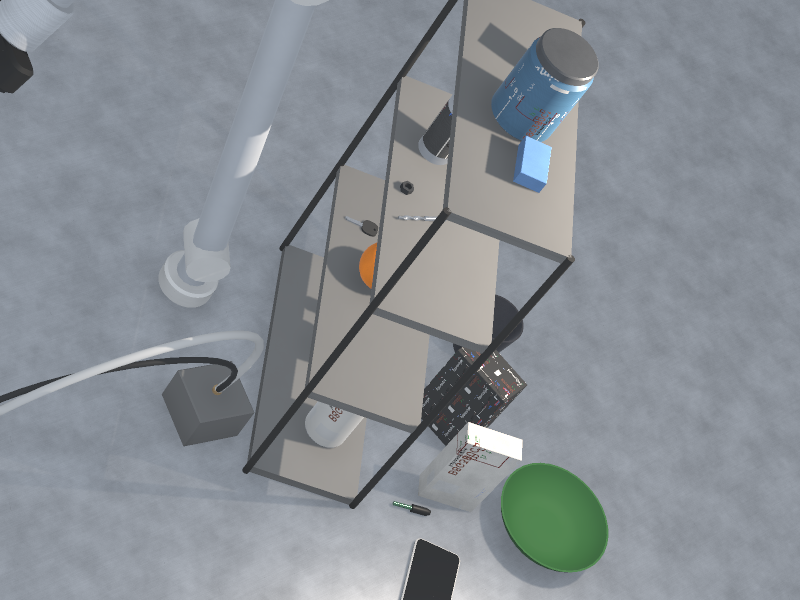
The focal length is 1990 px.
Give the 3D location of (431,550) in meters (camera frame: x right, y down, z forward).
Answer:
(0.046, 0.362, 2.875)

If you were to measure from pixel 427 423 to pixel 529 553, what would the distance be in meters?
0.373

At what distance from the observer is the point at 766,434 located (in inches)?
130.64

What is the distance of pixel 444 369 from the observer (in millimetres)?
2934

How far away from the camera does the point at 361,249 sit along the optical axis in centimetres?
283.8

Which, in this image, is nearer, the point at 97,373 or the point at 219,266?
the point at 97,373

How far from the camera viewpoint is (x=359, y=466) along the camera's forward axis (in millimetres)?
2894

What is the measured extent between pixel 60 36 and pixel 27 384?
65.2 centimetres

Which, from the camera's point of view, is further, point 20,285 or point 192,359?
point 20,285

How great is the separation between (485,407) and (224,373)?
0.391 metres

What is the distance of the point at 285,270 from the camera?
9.965 feet

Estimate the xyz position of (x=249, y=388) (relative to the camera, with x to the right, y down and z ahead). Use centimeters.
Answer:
(-22.0, 12.9, 290.4)

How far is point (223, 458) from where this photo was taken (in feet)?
9.239

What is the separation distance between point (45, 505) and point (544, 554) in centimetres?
76.5

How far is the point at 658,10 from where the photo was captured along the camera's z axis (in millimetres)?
3827

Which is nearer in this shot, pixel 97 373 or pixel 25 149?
pixel 97 373

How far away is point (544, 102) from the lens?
7.903 ft
